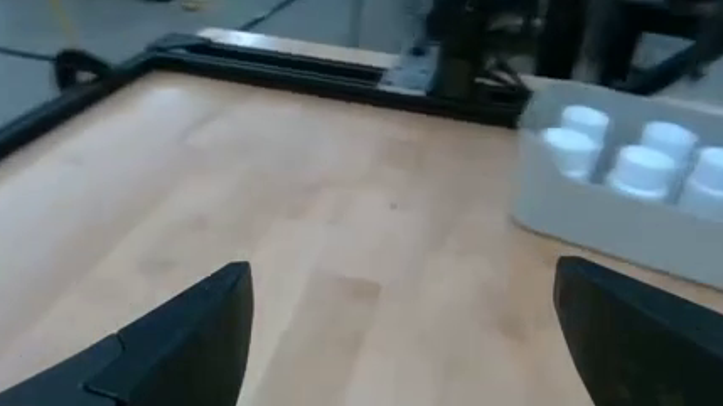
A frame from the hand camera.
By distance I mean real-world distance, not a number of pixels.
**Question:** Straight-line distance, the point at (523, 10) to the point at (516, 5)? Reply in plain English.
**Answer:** distance from the point at (523, 10) to the point at (516, 5) is roughly 0.4 in

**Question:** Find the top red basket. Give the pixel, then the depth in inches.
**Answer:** The camera can't see the top red basket from here.

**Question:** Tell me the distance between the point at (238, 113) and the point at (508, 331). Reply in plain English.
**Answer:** Measured point to point, the point at (238, 113) and the point at (508, 331) are 14.1 in apart.

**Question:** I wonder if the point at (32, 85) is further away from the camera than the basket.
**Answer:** Yes

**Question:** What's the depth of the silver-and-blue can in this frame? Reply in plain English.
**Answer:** I can't tell, because I don't see any silver-and-blue can.

